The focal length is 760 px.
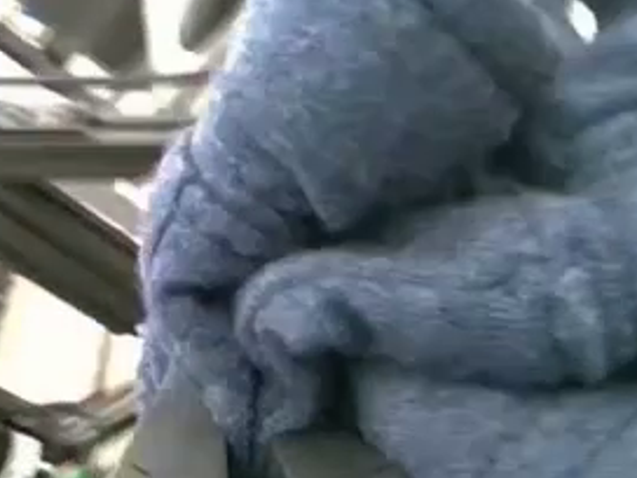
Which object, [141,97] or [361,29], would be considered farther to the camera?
[141,97]

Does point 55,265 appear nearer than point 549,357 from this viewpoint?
No

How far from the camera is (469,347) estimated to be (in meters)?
0.08

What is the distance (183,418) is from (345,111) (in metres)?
0.04

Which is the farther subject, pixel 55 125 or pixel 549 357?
pixel 55 125

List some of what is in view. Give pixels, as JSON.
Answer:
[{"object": "dark blue fabric", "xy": [574, 197]}]

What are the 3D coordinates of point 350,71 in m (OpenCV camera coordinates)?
(0.003, -0.018, 0.086)

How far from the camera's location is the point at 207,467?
0.07 metres

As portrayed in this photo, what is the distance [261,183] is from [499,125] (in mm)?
28

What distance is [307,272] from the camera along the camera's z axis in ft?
0.28

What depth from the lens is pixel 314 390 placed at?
0.09 m

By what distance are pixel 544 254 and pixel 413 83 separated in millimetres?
23

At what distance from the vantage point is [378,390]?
86 mm

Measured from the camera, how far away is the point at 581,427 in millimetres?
81

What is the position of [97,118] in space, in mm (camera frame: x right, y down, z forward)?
(-85, -47, 284)

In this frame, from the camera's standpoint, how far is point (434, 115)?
9.0cm

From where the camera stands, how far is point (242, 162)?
89 millimetres
